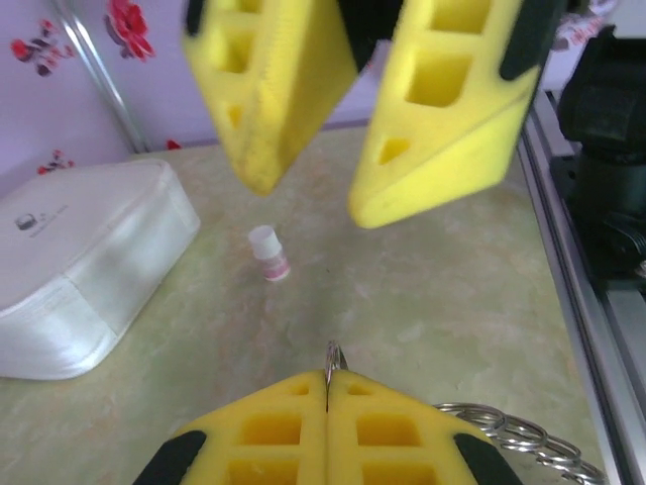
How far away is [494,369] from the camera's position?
0.902 feet

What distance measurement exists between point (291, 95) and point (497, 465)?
0.277 feet

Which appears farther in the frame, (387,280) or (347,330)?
(387,280)

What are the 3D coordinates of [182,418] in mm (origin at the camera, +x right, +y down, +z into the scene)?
(-107, 135, 300)

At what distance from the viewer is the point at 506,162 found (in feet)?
0.27

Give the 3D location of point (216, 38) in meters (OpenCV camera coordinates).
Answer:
(-0.024, -0.046, 0.090)

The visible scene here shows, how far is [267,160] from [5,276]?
0.37 m

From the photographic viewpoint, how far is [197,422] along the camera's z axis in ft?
0.22

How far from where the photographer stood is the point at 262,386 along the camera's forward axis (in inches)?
12.07

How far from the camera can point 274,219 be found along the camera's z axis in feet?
1.62

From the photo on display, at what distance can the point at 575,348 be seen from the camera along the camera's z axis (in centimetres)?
28.5

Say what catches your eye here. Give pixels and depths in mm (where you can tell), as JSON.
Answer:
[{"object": "small white cap", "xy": [268, 253], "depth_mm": 381}, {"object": "keyring", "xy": [331, 359]}]

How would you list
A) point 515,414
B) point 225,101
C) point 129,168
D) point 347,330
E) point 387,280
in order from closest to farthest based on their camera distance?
point 225,101 < point 515,414 < point 347,330 < point 387,280 < point 129,168

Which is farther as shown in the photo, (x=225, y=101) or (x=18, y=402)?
(x=18, y=402)

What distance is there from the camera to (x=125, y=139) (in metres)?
0.82

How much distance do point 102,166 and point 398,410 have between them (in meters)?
0.54

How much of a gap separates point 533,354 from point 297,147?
253 millimetres

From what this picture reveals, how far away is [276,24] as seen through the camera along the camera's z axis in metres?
0.08
